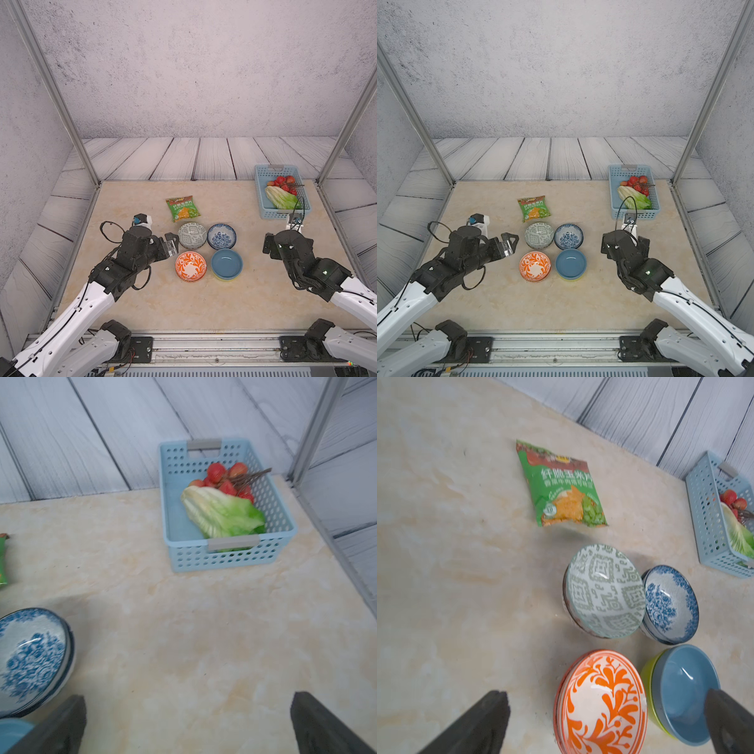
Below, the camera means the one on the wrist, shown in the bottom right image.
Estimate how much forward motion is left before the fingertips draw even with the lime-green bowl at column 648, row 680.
I'd say 0.129 metres.

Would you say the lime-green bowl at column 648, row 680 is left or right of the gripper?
I'm going with right.

